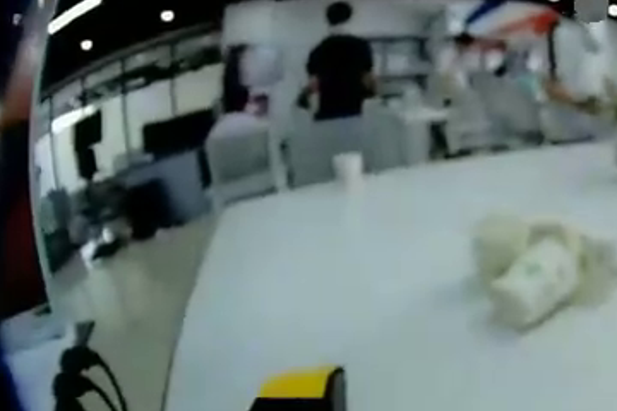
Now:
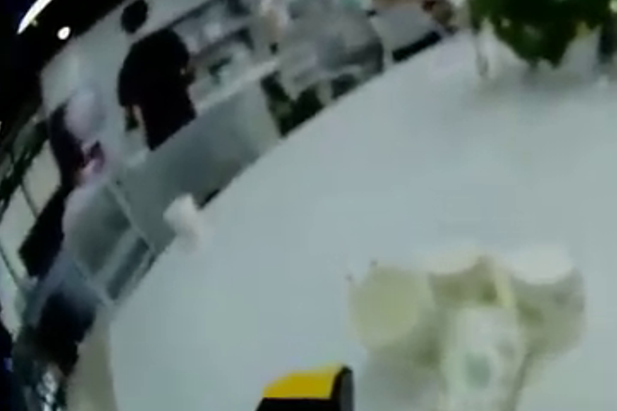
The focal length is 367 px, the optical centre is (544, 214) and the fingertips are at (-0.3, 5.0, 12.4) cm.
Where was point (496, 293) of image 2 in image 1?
[566, 240]
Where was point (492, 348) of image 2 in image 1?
[549, 265]
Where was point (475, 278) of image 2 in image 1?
[556, 230]
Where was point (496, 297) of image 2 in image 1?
[566, 242]
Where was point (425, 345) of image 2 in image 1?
[504, 263]
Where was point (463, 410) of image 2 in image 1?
[514, 288]
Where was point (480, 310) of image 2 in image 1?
[552, 247]
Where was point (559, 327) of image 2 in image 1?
[597, 283]
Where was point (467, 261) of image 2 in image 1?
[556, 222]
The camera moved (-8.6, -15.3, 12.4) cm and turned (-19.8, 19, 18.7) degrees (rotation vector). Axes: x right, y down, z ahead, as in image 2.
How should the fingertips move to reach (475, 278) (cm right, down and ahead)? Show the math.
In image 1: (556, 230)
Lens distortion: small
With the camera's turn undone = (556, 230) rotated by (19.8, -19, -18.7) degrees = (412, 115)
Parallax in y = 115 - 278 = -163 px
Pixels from centre = 115 - 214 = -99 px
Depth = (focal length * move down - pixels from centre * move ahead) / parallax = (367 * (-15.3) - (-99) * 12.4) / (-163) = (-5615.1 - (-1227.6)) / (-163) = -4387.5 / (-163) = 26.9 cm
Right of the camera ~ -5.2 cm
Down from the camera ~ 4.8 cm
Offset = (right, down, depth) - fingertips = (-5.2, 4.8, 26.9) - (-0.3, 5.0, 12.4) = (-4.9, -0.2, 14.5) cm
If I closed now, would that point be between the fingertips? no
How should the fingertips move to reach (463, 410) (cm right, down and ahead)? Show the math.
In image 1: (514, 288)
Lens distortion: too large to triangulate
Depth ~ 21.5 cm
Right of the camera ~ -5.4 cm
Down from the camera ~ 13.1 cm
Offset = (right, down, depth) - fingertips = (-5.4, 13.1, 21.5) - (-0.3, 5.0, 12.4) = (-5.1, 8.1, 9.1) cm
If I closed now, would that point be between the fingertips? no
